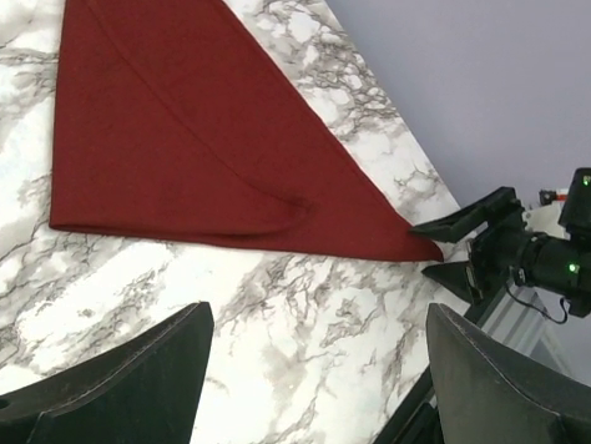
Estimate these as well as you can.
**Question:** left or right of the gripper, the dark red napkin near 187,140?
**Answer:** Left

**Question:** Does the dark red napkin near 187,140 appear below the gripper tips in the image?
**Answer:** No

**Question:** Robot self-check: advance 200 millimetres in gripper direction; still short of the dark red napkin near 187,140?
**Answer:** Yes

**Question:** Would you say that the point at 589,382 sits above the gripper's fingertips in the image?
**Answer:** No

